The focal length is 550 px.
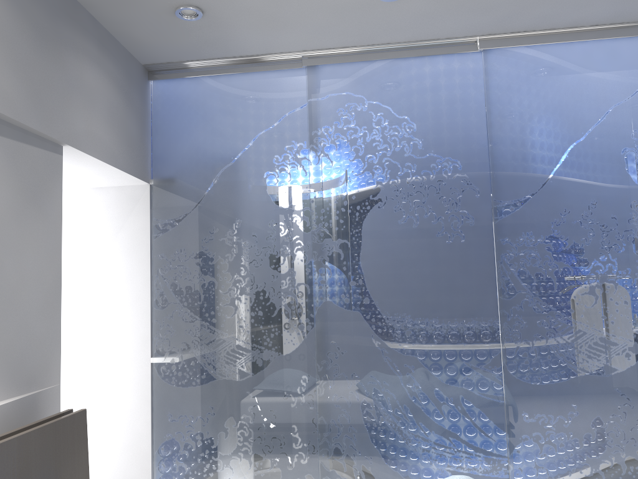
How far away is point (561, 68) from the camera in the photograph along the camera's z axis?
323 centimetres

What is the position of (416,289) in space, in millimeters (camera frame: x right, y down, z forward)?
(572, 291, 3242)

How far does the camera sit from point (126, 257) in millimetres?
3531

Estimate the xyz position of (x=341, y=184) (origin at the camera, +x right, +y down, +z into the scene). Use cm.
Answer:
(13, -33, 335)

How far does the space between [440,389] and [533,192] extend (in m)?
1.25

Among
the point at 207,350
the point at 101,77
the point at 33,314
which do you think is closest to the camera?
the point at 33,314

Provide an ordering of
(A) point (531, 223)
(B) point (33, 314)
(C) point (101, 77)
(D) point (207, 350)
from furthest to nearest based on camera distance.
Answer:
1. (D) point (207, 350)
2. (A) point (531, 223)
3. (C) point (101, 77)
4. (B) point (33, 314)

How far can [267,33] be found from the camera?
3151mm

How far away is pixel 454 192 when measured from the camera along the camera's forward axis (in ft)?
10.7

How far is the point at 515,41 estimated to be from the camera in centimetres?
327

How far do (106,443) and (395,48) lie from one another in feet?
9.92

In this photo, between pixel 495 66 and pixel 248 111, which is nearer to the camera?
pixel 495 66

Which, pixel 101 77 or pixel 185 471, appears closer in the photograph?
pixel 101 77

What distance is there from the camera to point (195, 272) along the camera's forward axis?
344 centimetres

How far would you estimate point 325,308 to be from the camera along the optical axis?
330cm

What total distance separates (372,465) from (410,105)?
6.99ft

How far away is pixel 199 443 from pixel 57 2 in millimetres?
2506

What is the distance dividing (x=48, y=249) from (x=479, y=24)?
8.36 ft

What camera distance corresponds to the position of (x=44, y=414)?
92.6 inches

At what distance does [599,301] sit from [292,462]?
6.51ft

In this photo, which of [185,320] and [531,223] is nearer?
[531,223]

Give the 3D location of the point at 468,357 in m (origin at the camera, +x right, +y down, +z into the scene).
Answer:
(0.86, 0.68, 3.17)

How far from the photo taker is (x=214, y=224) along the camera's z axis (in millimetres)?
3455
